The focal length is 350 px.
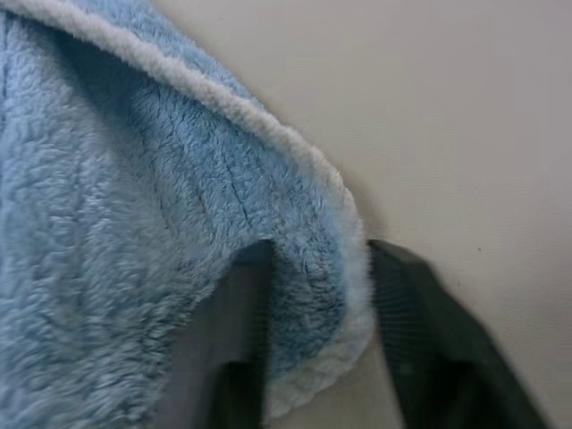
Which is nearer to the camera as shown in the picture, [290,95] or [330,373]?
[330,373]

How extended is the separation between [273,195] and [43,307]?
58 millimetres

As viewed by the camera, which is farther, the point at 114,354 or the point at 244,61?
the point at 244,61

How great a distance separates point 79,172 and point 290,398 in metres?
0.073

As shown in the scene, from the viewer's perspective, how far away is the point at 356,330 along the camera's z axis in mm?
88

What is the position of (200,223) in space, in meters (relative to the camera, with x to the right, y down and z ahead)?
(-0.022, 0.003, 0.095)

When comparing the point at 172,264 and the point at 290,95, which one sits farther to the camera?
the point at 290,95

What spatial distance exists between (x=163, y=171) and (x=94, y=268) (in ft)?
0.109

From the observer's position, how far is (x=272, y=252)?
86 mm

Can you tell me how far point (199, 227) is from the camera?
94 millimetres

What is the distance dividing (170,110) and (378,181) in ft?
0.214

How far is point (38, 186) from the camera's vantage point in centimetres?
7.5

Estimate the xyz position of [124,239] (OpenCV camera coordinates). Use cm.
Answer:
(-3.6, 0.6, 8.2)

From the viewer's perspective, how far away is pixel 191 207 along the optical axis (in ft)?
0.314

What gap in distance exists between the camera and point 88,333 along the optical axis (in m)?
0.071

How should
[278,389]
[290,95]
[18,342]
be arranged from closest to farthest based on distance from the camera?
[18,342], [278,389], [290,95]

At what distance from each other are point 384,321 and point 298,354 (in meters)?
0.023

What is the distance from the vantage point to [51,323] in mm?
67

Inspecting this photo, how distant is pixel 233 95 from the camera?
0.307 feet

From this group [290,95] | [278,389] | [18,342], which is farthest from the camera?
[290,95]

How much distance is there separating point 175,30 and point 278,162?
0.048m

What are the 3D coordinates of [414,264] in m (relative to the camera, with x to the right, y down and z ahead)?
(0.029, 0.011, 0.078)

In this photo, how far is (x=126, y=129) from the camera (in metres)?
0.097
